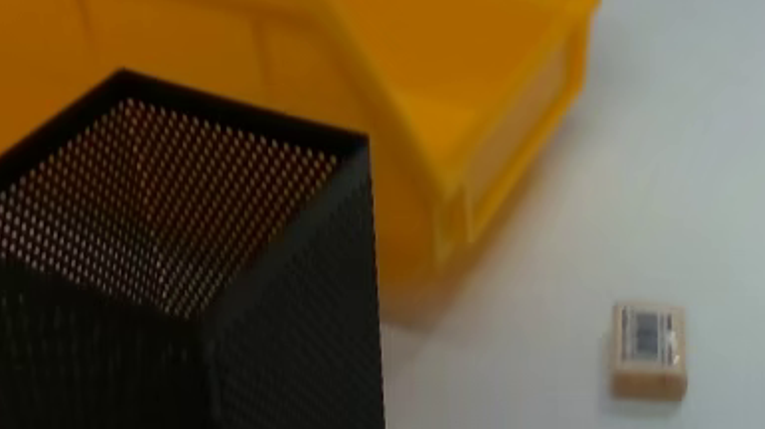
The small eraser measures 2 centimetres across.
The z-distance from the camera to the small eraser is 37 centimetres.
